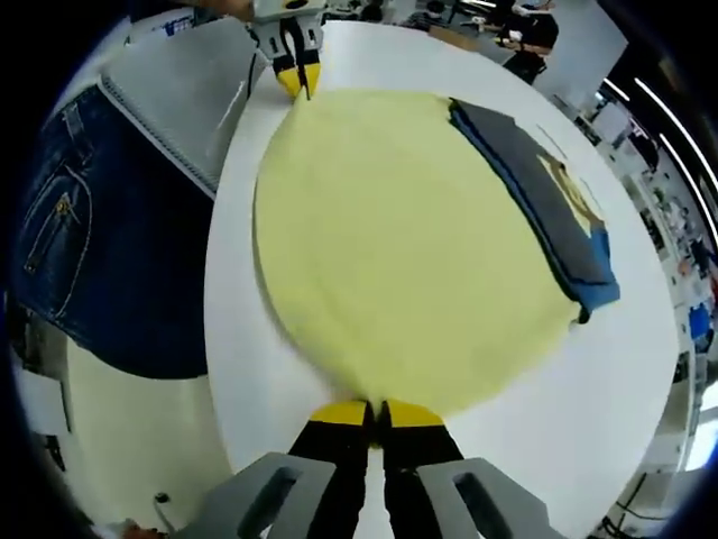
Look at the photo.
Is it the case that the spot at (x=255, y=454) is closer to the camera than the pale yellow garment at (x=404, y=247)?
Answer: Yes
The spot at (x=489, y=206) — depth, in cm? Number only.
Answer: 18.0
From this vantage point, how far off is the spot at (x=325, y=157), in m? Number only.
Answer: 0.166
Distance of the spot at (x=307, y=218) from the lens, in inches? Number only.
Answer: 5.7
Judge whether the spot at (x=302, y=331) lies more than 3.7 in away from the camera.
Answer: Yes
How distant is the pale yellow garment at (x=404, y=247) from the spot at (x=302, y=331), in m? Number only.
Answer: 0.080
